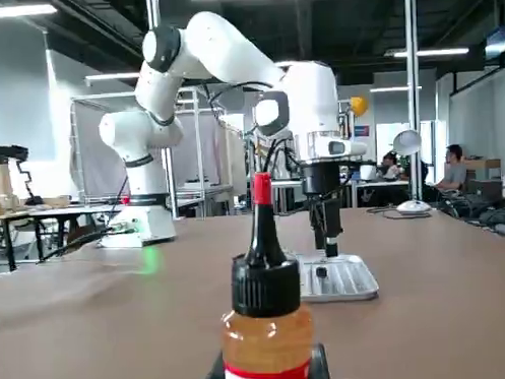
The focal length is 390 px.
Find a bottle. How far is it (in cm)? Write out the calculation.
Pixel: (267, 327)
Opposite edges: (223, 318), (310, 318)
Span in the image = 310 - 223 = 87 px
Physical span: about 2.7 cm
Distance from the camera = focal length * physical span / span in the image = 390 * 2.7 / 87 = 12.1 cm
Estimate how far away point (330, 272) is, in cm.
73.6
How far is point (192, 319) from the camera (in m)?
0.553
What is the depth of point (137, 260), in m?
0.979
